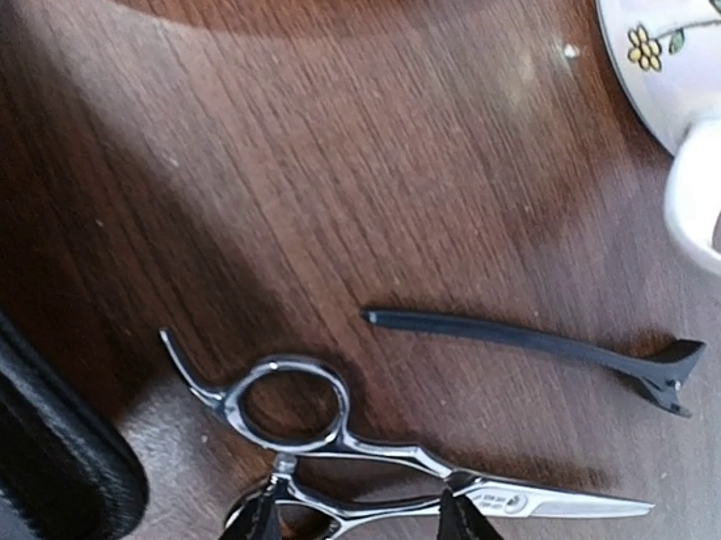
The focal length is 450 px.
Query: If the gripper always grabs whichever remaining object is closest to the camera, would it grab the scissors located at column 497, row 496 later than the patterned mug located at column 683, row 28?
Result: Yes
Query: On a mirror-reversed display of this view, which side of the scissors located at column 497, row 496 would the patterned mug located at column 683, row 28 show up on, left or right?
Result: Left
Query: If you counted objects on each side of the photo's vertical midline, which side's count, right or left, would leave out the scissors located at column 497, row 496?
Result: Left
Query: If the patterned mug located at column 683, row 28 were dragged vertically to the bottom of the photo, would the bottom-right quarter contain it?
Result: Yes
